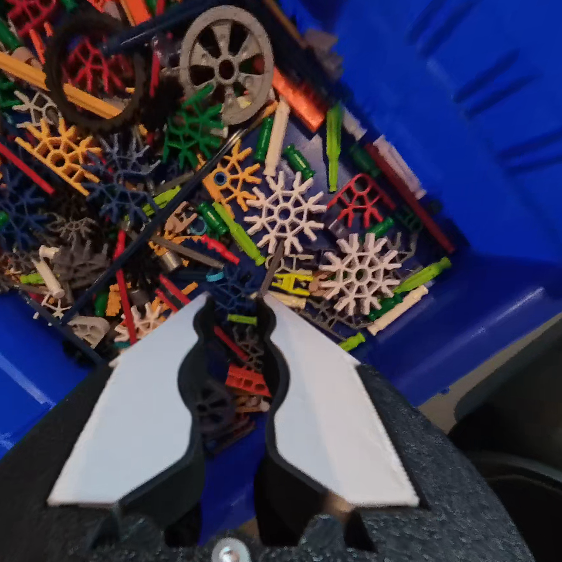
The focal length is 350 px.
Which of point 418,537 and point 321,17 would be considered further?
point 321,17

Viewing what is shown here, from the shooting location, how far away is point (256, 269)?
7.15 inches

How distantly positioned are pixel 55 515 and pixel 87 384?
0.03m

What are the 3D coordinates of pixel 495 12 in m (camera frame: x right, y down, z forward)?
(0.050, -0.062, 0.103)

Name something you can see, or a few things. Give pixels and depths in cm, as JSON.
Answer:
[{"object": "dark blue snowflake connector", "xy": [233, 282], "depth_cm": 17.2}, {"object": "black tyre", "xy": [95, 72], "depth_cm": 16.6}, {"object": "blue bin", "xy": [475, 98], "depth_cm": 12.3}, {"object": "grey spoked wheel", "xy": [227, 68], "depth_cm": 16.2}]

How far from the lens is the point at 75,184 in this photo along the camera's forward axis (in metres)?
0.16

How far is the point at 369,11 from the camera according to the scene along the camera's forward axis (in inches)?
5.20

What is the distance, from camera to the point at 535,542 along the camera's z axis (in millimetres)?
127

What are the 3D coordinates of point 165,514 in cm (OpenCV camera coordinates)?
(-2.3, 4.7, 6.2)

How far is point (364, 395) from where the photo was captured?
8.5cm

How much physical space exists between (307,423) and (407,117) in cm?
12.7

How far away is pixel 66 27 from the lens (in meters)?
0.15

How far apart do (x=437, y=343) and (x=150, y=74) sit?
0.543 feet

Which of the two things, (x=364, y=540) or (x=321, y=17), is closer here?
(x=364, y=540)

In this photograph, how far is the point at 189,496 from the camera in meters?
0.07

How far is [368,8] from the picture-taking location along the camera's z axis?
13.2 cm
